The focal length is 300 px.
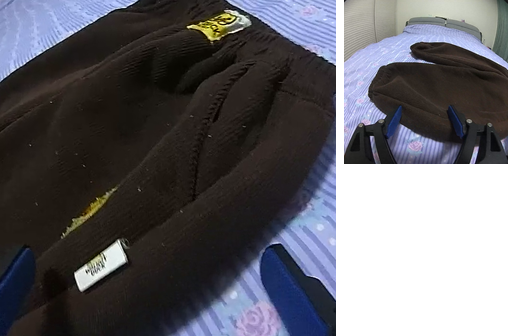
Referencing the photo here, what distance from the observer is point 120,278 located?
11.1 centimetres

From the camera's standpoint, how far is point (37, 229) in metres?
0.165

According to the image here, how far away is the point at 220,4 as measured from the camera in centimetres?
23.0

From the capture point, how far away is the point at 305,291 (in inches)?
3.13

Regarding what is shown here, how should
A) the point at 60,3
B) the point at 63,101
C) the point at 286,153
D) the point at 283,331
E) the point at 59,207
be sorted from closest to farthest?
the point at 283,331 < the point at 286,153 < the point at 59,207 < the point at 63,101 < the point at 60,3

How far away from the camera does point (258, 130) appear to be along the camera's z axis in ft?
0.476

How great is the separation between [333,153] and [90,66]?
0.230 metres

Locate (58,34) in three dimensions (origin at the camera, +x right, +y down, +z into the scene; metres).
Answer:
(-0.182, -0.227, 0.441)

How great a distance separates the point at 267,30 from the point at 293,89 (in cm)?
7.1

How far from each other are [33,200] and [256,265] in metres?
0.137

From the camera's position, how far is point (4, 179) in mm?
188

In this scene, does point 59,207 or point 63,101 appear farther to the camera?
point 63,101

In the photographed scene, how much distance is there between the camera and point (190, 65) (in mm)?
197

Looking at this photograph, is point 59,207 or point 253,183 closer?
point 253,183

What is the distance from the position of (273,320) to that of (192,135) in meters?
0.096

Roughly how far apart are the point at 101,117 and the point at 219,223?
0.362 feet

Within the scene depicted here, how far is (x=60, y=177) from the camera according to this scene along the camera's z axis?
17.7cm

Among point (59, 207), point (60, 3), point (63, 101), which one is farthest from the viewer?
point (60, 3)

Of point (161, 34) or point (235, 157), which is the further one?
point (161, 34)

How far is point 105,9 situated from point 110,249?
459 mm

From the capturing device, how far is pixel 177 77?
0.653 feet

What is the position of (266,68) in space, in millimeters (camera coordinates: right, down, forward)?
(58, -57, 158)

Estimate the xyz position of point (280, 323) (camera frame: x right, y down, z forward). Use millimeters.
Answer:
(51, 68, 111)
